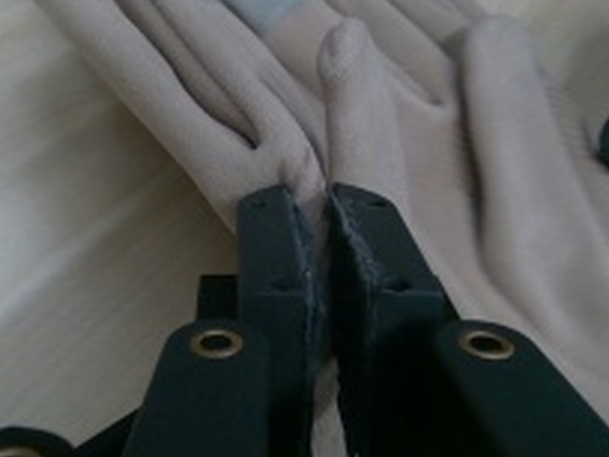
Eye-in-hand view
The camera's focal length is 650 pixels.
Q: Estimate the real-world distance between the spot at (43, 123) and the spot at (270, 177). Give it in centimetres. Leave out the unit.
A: 7.3
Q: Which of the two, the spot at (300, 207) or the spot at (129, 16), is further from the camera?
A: spot at (129, 16)
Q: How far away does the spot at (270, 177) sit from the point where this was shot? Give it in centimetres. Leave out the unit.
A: 12.4
